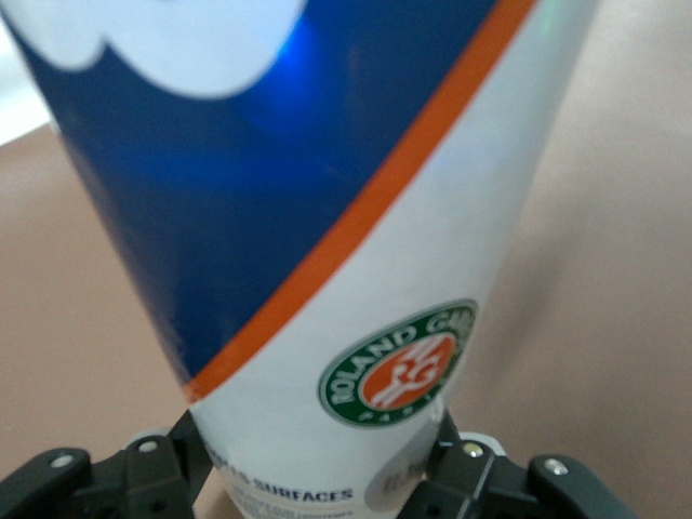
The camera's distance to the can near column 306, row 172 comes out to 5.5cm.
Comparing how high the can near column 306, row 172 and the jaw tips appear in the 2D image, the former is higher.
